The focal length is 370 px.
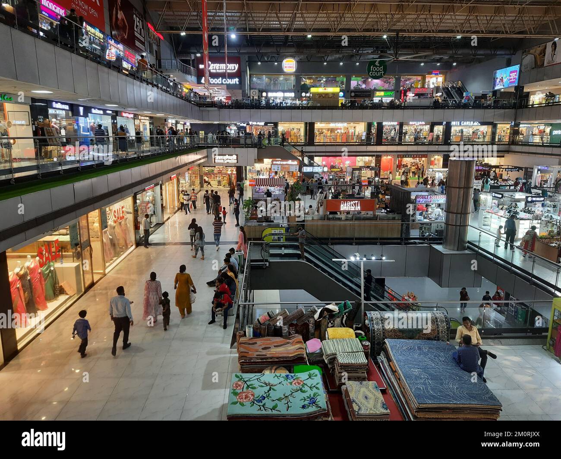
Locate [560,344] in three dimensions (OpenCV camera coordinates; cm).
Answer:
(533, 218, 703)

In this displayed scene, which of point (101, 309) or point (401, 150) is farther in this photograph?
point (401, 150)

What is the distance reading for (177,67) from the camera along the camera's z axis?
2567 centimetres

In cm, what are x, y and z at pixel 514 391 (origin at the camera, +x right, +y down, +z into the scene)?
(381, 263, 602)

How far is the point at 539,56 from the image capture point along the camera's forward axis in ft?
100

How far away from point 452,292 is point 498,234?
10.8 ft

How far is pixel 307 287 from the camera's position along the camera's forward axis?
12.8 meters

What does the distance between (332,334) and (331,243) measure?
8.98 meters

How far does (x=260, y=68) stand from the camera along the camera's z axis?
39.9 meters

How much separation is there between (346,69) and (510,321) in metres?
37.6

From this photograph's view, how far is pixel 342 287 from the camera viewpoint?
1268 cm

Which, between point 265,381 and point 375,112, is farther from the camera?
point 375,112

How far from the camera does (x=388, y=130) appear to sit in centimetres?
3662

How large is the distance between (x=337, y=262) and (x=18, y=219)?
32.6ft

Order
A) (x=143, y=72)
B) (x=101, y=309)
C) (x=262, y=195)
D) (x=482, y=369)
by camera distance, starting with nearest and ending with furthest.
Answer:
(x=482, y=369)
(x=101, y=309)
(x=143, y=72)
(x=262, y=195)

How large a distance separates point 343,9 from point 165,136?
624 inches

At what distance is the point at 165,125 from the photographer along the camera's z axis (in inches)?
1069

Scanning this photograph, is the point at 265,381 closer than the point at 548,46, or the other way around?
the point at 265,381

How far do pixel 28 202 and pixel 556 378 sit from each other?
9507mm

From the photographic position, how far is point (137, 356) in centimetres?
709

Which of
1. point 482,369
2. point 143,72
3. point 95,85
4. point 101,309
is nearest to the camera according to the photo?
point 482,369

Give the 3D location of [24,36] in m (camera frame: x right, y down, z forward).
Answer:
(-5.19, -3.91, 7.50)
